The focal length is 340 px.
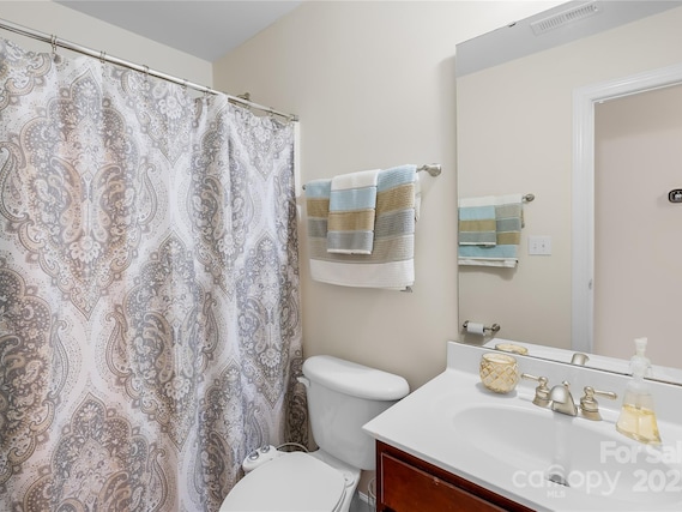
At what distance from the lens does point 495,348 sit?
1141 millimetres

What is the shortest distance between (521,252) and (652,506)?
674 millimetres

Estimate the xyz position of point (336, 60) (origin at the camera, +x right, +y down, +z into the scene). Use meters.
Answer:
(-0.02, -0.87, 1.51)

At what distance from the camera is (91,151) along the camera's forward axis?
1.10 meters

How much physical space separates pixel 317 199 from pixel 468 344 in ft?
2.75

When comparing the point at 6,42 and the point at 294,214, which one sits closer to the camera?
the point at 6,42

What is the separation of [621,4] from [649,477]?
3.89 feet

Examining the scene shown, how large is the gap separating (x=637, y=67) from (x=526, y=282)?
647 millimetres

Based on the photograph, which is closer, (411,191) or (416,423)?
(416,423)

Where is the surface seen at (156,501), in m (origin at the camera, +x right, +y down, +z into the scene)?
(-0.68, 0.91, 1.25)

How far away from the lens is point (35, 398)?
39.1 inches

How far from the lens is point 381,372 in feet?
4.49

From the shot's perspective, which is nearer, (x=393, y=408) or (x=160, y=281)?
(x=393, y=408)

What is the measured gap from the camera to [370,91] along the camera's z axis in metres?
1.39

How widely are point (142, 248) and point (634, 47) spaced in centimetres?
161

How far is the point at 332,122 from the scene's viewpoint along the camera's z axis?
1531mm

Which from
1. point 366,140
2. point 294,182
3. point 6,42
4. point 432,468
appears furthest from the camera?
point 294,182

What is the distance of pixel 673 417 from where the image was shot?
874mm

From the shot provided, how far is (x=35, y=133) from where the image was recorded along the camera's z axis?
3.24 feet

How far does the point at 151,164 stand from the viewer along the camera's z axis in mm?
1216

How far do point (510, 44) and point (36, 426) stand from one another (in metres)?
1.86

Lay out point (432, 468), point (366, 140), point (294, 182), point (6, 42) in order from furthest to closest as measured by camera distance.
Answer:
point (294, 182) → point (366, 140) → point (6, 42) → point (432, 468)

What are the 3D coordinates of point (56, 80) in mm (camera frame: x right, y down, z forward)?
(-863, -532, 1024)
